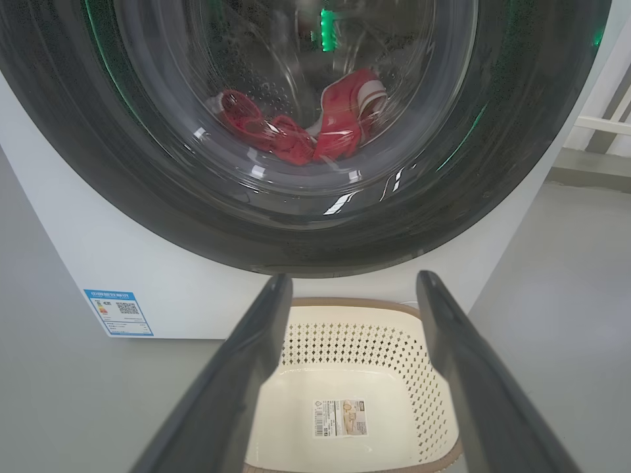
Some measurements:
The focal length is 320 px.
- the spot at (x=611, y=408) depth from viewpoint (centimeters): 49.2
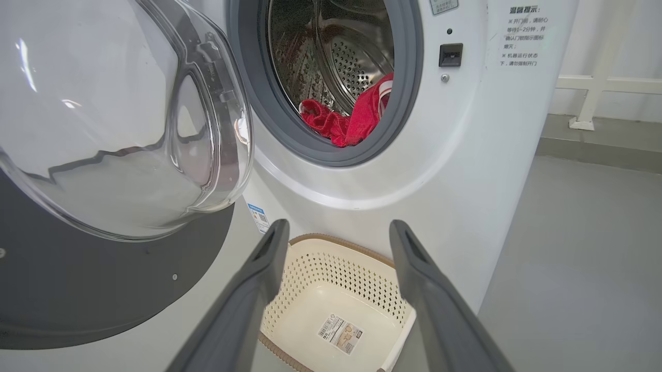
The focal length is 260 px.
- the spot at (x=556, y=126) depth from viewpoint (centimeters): 88.2
